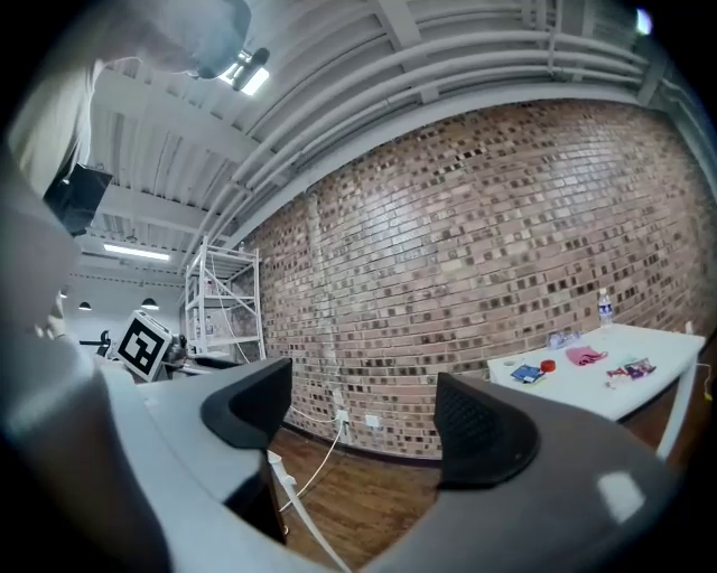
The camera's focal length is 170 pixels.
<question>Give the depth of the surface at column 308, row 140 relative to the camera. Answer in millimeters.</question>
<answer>Roughly 1192 mm</answer>
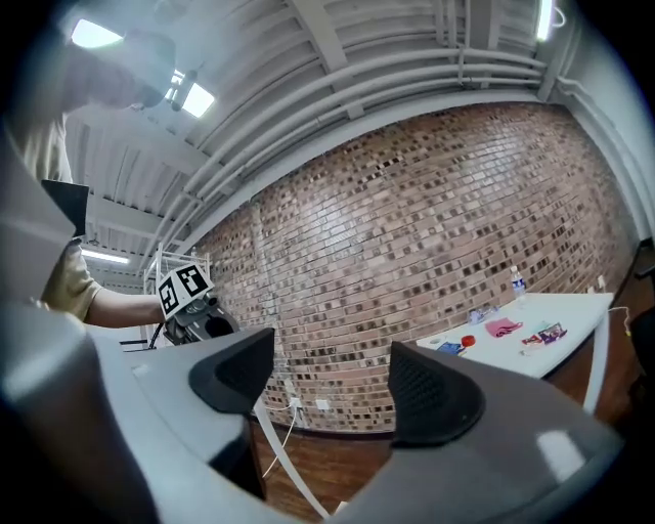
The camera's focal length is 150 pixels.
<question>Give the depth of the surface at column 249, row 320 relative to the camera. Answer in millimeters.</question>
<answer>Roughly 1255 mm</answer>
